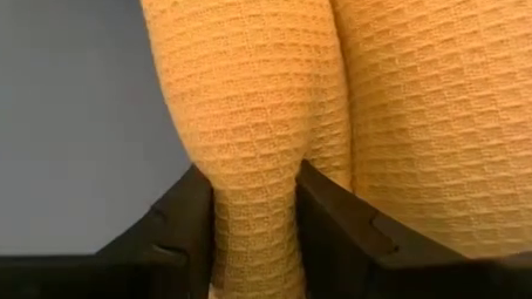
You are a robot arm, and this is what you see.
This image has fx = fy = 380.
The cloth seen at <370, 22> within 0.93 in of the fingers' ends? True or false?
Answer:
False
